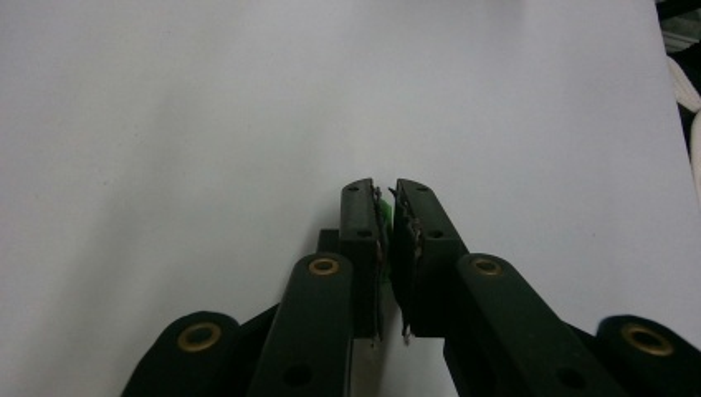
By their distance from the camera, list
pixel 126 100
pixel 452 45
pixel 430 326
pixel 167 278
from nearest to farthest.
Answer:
pixel 430 326 < pixel 167 278 < pixel 126 100 < pixel 452 45

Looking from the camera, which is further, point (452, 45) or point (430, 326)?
point (452, 45)

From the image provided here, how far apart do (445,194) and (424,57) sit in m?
0.06

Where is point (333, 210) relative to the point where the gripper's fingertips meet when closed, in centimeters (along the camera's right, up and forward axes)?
(-1.5, 0.4, 0.0)

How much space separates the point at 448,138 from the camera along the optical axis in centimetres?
12.9

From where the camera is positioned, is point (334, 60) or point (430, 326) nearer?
point (430, 326)

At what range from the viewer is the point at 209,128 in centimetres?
12.1

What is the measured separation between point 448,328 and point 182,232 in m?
0.08

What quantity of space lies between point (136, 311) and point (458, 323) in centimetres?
8.4

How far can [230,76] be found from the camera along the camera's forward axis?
130mm

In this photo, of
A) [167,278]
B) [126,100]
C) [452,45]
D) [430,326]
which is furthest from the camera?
[452,45]

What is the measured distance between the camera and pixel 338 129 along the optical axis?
12.6 centimetres

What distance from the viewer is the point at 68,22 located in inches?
5.23

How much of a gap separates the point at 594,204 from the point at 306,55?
117 millimetres

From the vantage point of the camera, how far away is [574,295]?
111 millimetres

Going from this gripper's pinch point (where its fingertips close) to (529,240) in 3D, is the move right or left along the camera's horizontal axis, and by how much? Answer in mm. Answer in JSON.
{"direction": "right", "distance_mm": 49}

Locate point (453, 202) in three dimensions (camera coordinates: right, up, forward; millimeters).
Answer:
(34, -1, 119)

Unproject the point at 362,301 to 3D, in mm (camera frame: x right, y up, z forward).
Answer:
(3, -22, 78)

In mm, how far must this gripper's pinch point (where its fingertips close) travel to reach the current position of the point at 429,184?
22

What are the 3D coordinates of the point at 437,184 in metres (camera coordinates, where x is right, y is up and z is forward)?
(0.029, 0.005, 0.121)

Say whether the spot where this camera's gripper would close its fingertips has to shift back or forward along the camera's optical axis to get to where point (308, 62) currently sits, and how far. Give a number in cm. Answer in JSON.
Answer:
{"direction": "forward", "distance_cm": 2.3}

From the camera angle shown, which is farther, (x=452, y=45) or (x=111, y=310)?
(x=452, y=45)

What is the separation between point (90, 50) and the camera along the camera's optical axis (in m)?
0.13

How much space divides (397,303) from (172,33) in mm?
128

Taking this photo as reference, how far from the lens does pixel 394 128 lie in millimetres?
128

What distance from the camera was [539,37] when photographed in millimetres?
153

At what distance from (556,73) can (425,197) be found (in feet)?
0.33
